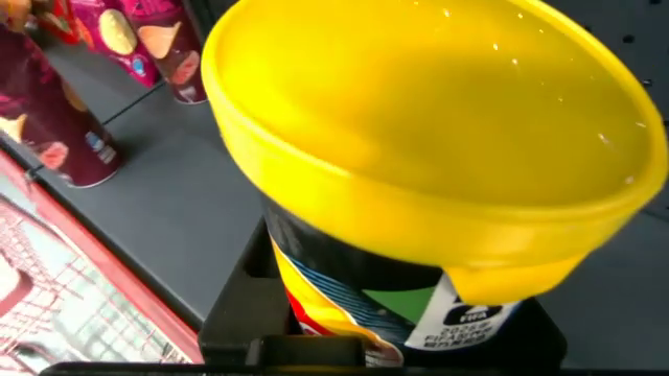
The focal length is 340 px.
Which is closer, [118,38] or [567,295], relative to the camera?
[567,295]

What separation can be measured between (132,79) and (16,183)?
0.611ft

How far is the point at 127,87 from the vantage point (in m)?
0.462

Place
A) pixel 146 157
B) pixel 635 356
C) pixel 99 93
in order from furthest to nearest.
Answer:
pixel 99 93 > pixel 146 157 > pixel 635 356

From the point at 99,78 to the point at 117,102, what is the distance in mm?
76

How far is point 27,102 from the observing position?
0.277 metres

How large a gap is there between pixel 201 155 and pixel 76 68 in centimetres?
30.1

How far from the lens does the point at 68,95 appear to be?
30.6 cm

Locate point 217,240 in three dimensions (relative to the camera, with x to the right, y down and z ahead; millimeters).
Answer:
(-106, 45, 309)

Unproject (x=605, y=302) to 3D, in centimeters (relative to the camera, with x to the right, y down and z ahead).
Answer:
(20.4, 8.4, 26.1)

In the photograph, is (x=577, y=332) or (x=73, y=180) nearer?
(x=577, y=332)

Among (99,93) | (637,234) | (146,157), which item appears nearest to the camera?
(637,234)

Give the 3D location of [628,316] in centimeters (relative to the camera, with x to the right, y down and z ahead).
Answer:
(21.5, 9.2, 25.5)

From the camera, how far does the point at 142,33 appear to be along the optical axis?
35.3 cm

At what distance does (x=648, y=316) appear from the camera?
0.254 meters

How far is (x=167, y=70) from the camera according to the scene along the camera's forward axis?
38.4 cm

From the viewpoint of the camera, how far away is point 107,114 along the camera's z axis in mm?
430

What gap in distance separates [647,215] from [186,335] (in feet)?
1.314

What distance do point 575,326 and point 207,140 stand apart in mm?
380

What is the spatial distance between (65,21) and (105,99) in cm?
18.6

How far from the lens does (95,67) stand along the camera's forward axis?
499 millimetres

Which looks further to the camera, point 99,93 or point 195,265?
point 99,93

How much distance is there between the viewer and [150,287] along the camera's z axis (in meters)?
0.293
